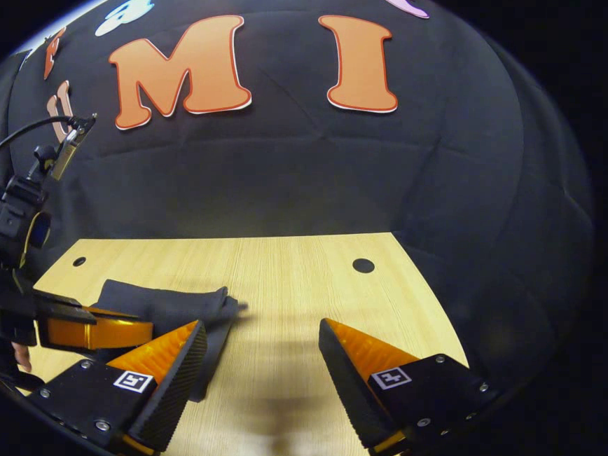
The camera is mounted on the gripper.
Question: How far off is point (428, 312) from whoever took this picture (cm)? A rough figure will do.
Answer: 40

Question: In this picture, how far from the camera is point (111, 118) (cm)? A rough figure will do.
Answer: 35

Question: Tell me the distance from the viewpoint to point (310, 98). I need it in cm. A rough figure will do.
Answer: 40

